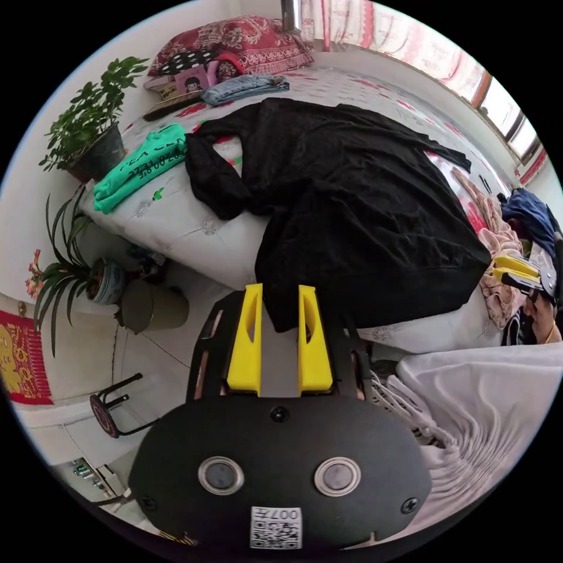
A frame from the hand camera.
Prompt: Is the gap between the camera and the spot at (173, 379) smaller than 20 inches?
Response: No.

Prompt: Camera-to-black long sleeve @ (352, 206) range?
Response: 9.5 inches.

Prompt: Compared with the spot at (210, 186), is the spot at (395, 166) farther from the camera?
Response: Yes.

Prompt: quick q: the spot at (259, 154) under 30 inches from the cam?
Response: Yes.

Prompt: Distance from camera to the spot at (145, 352): does it exceed 25 inches?
Response: Yes.

Prompt: Say which is nearer to the lens: the spot at (395, 195) or the spot at (137, 285).
Response: The spot at (395, 195).

Prompt: Say how far the spot at (137, 285) is from the black long sleeve @ (352, 206).
Response: 40.1 inches.

